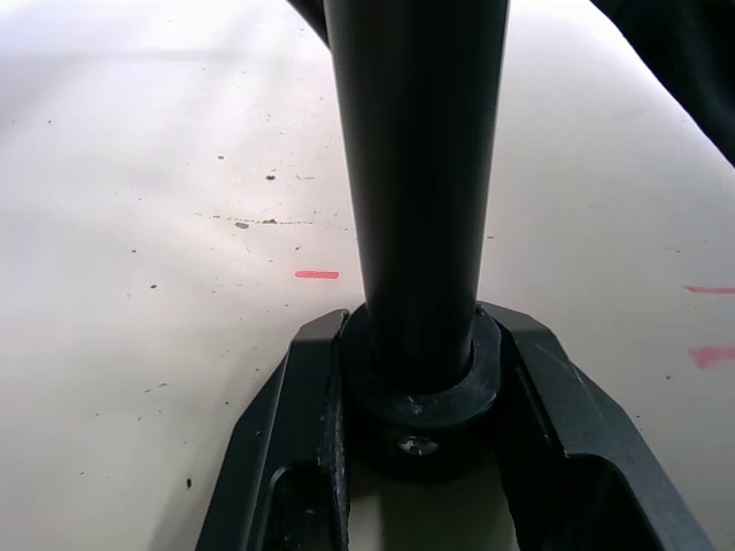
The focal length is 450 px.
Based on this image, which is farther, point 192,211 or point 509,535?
point 192,211

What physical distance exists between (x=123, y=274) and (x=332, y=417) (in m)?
0.081

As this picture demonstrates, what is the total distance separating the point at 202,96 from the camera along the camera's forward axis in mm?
178

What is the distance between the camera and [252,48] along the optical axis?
0.672ft

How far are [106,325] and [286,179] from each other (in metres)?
0.067

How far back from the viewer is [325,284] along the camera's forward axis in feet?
0.370

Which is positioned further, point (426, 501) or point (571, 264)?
point (571, 264)

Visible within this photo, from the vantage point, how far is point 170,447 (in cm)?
8.6

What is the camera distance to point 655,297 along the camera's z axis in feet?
0.355

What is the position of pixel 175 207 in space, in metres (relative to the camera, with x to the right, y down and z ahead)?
(-0.056, -0.018, 0.135)

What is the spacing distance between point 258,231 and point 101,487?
0.232 feet

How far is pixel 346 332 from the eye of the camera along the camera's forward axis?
0.257ft

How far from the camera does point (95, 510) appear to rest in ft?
0.258

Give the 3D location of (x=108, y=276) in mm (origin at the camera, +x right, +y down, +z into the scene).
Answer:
(-65, 2, 116)

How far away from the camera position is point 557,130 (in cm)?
16.0

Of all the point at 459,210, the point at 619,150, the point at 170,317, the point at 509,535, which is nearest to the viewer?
the point at 459,210

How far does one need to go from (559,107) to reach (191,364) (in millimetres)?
157

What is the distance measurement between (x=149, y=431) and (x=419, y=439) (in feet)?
0.181

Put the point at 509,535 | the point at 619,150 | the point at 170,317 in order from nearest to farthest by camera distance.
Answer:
the point at 509,535, the point at 170,317, the point at 619,150

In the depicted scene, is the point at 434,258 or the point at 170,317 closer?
the point at 434,258

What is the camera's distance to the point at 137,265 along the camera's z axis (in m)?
0.118

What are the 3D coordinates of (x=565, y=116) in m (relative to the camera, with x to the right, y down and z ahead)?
(0.076, -0.057, 0.166)
